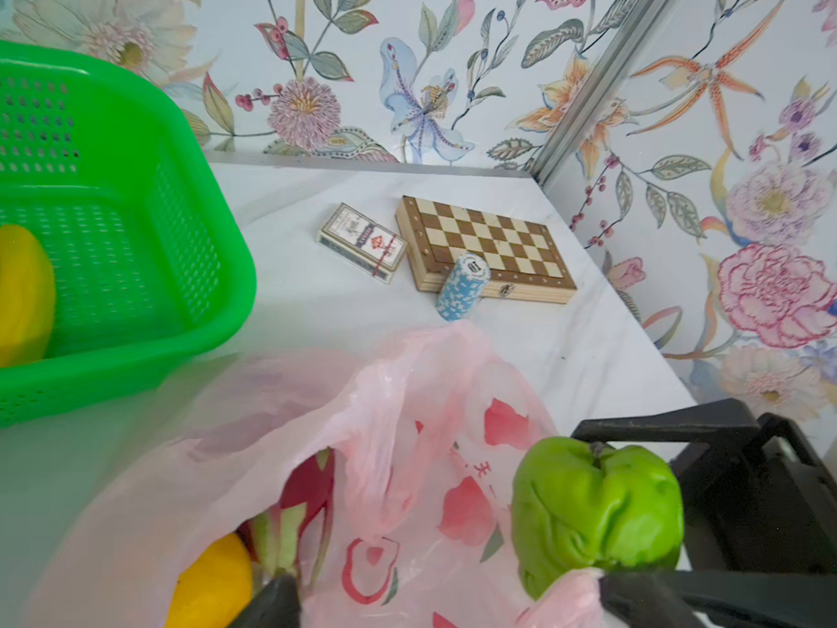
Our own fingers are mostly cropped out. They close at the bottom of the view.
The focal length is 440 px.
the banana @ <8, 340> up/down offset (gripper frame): 3.0 cm down
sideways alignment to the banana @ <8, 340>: 27.9 cm left
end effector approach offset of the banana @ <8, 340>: 18.9 cm
